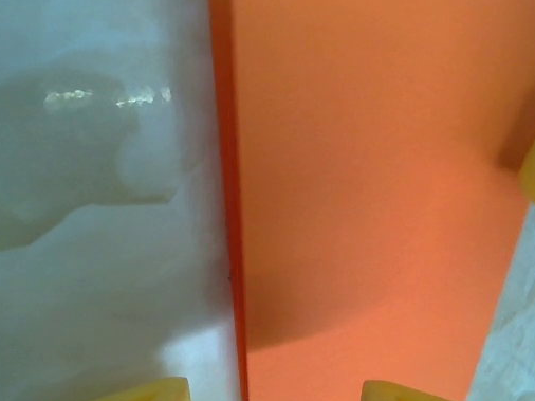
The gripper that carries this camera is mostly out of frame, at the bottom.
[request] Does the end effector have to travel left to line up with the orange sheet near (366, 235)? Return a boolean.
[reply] False
